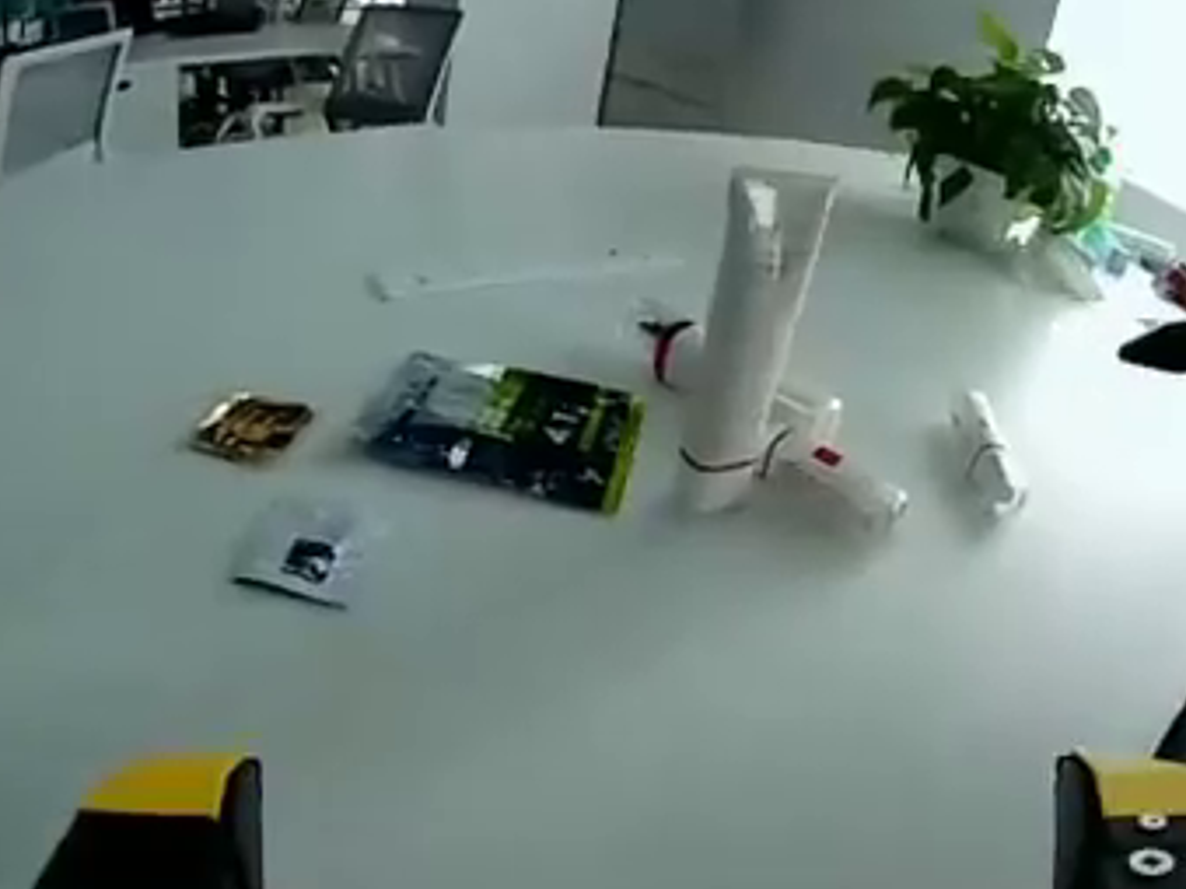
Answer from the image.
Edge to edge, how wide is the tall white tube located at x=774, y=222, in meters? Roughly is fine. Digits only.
0.04
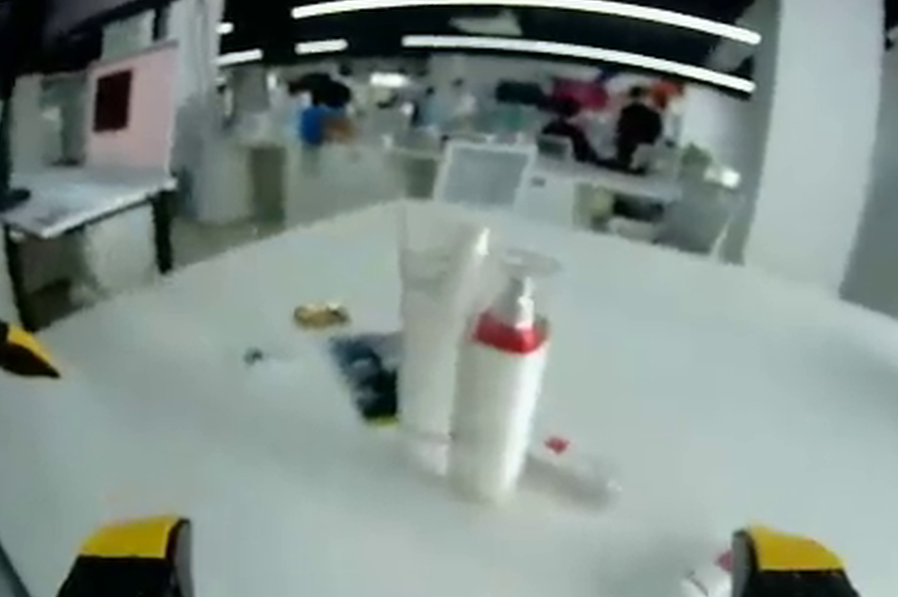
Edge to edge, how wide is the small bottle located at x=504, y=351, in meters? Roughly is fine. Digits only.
0.05
